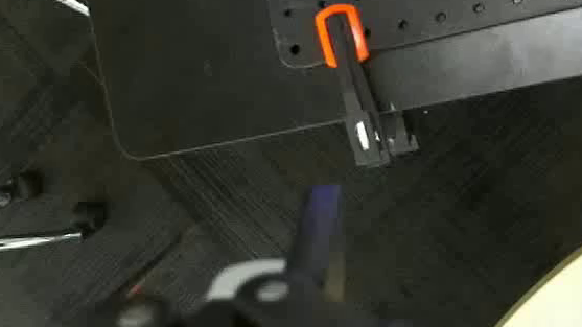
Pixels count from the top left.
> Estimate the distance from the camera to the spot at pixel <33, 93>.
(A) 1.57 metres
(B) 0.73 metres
A
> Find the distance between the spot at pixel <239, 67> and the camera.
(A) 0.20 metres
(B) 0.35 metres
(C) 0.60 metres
C
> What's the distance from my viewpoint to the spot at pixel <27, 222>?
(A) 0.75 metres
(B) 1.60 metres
B
